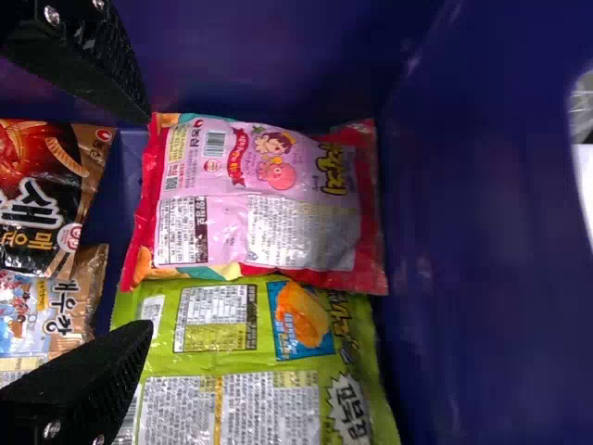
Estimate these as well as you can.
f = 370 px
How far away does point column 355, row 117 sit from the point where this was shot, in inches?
Roughly 14.4 inches
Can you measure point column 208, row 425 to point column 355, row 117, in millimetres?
Roughly 299 millimetres
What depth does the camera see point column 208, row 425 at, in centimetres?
Roughly 26.0 centimetres
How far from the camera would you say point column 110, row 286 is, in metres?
Roughly 0.348 metres
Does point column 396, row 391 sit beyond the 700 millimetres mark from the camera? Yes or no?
No
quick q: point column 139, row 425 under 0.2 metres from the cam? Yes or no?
No
